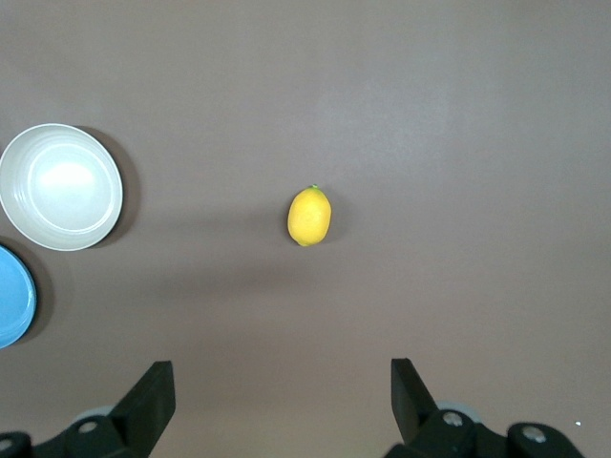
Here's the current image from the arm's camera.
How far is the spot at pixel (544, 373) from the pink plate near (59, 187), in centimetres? 85.7
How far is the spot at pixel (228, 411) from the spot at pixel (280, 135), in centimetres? 48.5
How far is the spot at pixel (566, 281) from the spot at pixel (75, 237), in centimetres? 79.8
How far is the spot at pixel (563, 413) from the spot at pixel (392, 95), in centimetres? 60.6
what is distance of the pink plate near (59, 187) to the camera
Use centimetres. 59.0
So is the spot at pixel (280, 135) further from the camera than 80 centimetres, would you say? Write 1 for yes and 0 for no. 0
